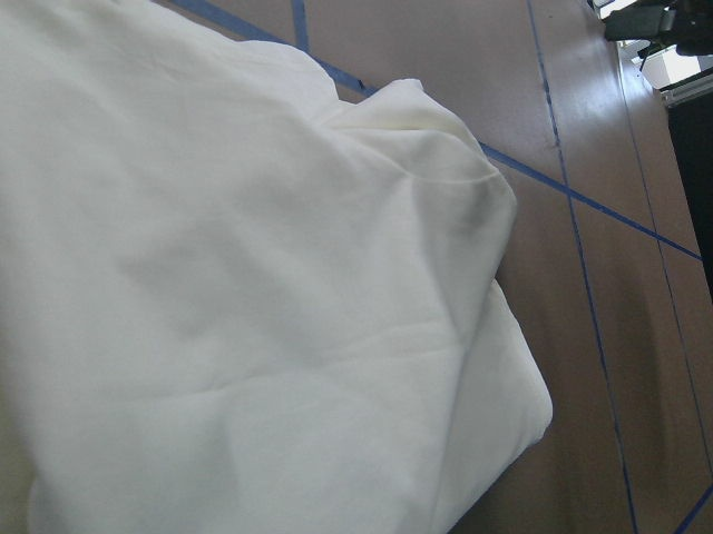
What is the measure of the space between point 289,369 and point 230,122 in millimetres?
109

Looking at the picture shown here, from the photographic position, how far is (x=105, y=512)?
0.156 metres

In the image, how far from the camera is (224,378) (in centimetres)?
19.6

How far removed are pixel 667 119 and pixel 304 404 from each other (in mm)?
1385

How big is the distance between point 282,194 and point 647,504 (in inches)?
21.50

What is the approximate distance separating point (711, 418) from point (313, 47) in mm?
938

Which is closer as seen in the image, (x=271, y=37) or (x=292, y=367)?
(x=292, y=367)

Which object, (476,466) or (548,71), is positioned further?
(548,71)

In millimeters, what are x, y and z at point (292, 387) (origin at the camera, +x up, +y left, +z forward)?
(-50, 27, 219)

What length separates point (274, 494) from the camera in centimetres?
19.6

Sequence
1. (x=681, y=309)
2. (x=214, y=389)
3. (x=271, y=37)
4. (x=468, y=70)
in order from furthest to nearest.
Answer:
1. (x=681, y=309)
2. (x=468, y=70)
3. (x=271, y=37)
4. (x=214, y=389)

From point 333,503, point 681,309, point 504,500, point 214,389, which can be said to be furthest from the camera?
point 681,309

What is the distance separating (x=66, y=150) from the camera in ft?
0.581

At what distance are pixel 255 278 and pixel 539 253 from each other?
336mm

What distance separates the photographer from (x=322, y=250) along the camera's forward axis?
9.94 inches

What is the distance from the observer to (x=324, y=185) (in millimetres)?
253

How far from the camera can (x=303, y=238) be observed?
24.5 centimetres

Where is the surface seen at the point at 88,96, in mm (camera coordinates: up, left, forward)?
(63, 97, 187)

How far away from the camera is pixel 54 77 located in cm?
18.0

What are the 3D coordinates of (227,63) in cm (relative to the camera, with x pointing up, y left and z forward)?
(9.2, 5.7, 23.0)

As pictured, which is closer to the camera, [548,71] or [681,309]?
[548,71]

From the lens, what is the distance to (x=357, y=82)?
1.053 ft

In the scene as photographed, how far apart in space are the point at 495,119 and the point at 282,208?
0.309 metres
